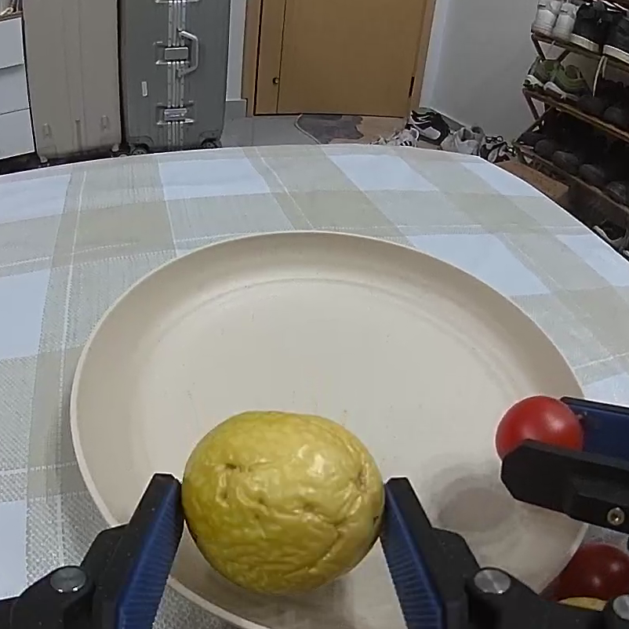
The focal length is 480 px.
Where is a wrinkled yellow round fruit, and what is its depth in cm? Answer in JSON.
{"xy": [281, 494], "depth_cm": 9.8}
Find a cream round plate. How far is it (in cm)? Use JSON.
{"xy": [372, 335], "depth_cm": 21.8}
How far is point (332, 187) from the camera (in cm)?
35.3
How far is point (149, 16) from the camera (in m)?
1.137
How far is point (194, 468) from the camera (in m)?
0.111
